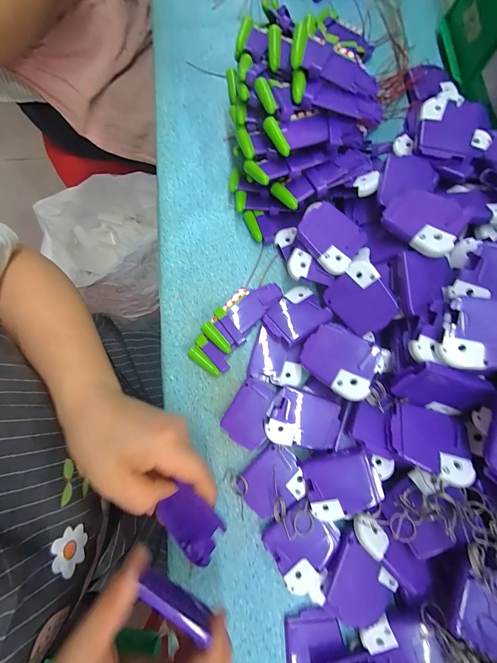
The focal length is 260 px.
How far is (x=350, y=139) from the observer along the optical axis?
261 mm

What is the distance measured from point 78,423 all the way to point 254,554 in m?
0.195

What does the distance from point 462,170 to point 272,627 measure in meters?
0.455

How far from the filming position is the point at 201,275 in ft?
0.958

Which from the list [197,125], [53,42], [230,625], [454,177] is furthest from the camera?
[53,42]

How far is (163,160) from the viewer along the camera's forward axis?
1.042ft

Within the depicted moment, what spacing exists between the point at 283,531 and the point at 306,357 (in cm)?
15.4

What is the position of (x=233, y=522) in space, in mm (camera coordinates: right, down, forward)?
(-14, 178, 248)

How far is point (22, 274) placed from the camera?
0.830 feet

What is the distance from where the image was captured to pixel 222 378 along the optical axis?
27.3 centimetres

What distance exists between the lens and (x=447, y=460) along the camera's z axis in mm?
204

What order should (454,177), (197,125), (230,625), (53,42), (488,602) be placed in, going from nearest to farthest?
(488,602), (230,625), (454,177), (197,125), (53,42)

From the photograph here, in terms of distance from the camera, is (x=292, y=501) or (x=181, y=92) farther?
(x=181, y=92)

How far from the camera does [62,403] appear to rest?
208 mm

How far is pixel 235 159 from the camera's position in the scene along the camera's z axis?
1.025ft

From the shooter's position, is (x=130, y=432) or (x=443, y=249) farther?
(x=443, y=249)

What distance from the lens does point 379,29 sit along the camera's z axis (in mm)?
354

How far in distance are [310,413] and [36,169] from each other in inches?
62.23

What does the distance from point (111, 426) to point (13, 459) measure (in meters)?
0.067

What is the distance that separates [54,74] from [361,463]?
0.750 m

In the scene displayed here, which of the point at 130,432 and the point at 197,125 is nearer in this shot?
the point at 130,432

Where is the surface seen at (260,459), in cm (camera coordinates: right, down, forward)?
(1.1, 12.1, 24.9)

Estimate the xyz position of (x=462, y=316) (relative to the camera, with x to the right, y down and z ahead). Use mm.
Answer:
(156, -11, 193)
